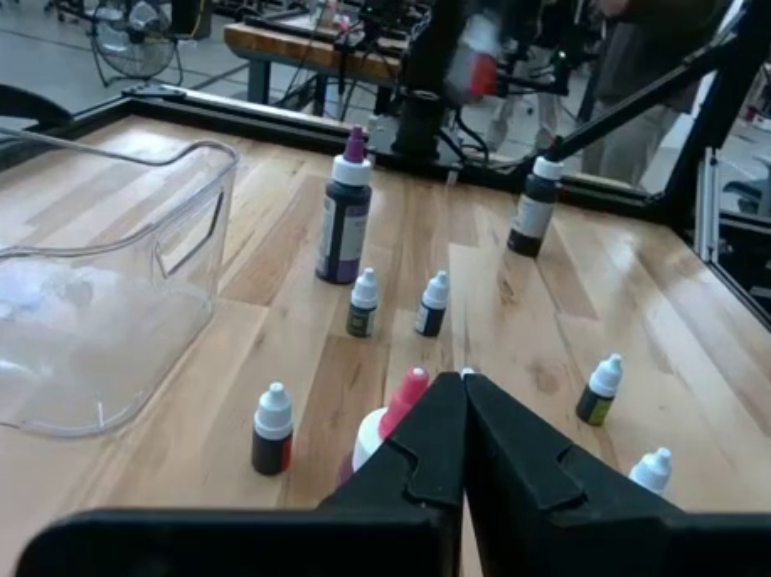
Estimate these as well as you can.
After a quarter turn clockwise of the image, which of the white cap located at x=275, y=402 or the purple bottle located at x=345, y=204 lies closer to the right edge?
The purple bottle

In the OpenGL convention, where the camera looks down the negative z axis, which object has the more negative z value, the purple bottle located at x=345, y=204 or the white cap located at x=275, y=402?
The purple bottle

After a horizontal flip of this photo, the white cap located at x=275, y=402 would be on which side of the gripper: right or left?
Right

